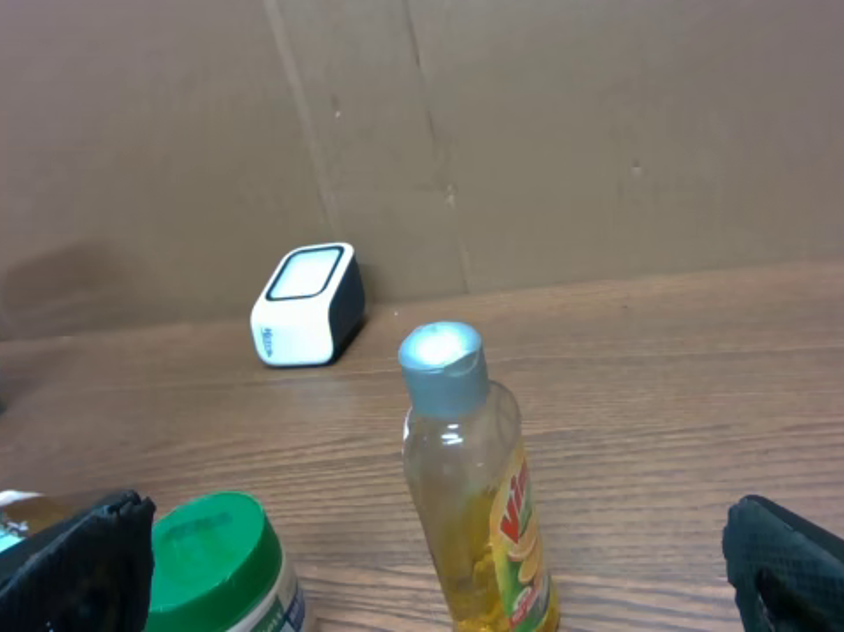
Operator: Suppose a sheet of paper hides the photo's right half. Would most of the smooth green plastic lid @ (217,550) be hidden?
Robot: No
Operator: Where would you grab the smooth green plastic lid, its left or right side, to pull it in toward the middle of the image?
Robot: Right
